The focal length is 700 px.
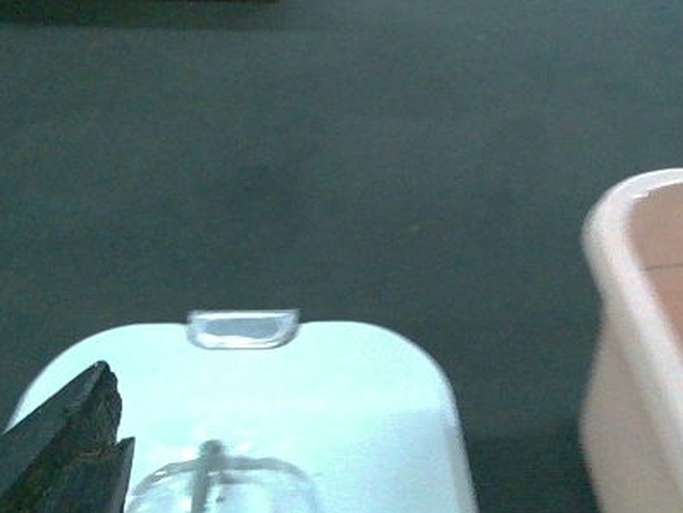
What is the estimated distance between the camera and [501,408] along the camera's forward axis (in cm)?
39.6

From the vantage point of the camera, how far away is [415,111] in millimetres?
706

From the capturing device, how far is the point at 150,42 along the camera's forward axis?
2.774ft

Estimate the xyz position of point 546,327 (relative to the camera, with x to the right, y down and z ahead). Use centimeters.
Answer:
(13.3, 4.6, 44.8)

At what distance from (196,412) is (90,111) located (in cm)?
42.8

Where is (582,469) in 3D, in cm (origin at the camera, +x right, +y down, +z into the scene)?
(12.6, 11.1, 36.1)

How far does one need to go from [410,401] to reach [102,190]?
1.102 feet

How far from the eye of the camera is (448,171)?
609 millimetres

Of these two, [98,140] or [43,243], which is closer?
[43,243]

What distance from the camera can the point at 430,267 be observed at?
50.1cm

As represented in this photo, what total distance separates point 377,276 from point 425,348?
0.076m

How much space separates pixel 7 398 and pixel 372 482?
0.218 metres

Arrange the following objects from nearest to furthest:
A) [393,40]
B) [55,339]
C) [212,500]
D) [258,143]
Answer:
[212,500], [55,339], [258,143], [393,40]

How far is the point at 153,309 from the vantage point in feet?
1.528

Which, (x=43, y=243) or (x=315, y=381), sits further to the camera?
(x=43, y=243)

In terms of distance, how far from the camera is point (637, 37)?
0.892 meters

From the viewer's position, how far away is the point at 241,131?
666mm

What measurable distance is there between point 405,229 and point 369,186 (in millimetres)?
70

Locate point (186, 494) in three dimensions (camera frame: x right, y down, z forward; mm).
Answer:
(-76, 116, 343)

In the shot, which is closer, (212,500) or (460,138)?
(212,500)

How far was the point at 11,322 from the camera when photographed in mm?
455

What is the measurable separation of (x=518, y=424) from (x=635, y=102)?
487 mm

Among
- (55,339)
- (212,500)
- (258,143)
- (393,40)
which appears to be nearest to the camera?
(212,500)
